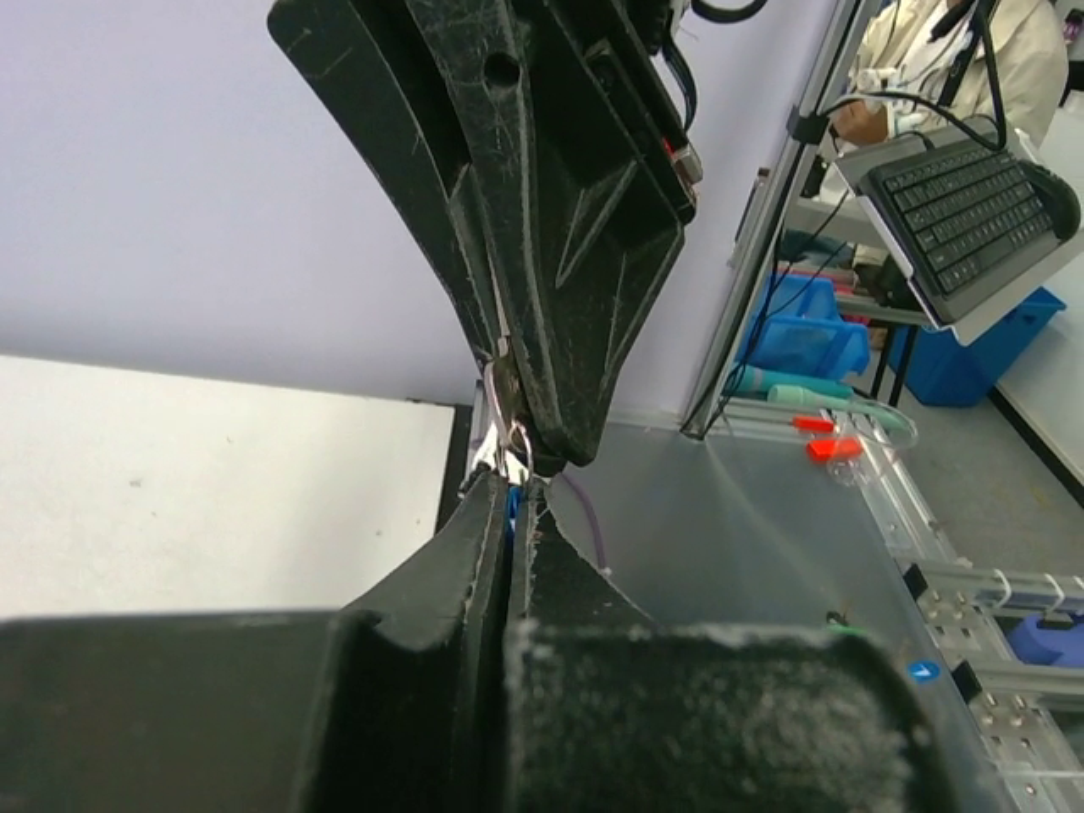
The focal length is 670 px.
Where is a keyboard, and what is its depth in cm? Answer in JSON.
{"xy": [961, 210], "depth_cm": 60.8}
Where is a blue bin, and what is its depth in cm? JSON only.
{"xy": [951, 373], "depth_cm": 242.9}
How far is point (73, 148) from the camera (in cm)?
70.1
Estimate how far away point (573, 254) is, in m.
0.15
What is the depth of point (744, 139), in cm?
68.2
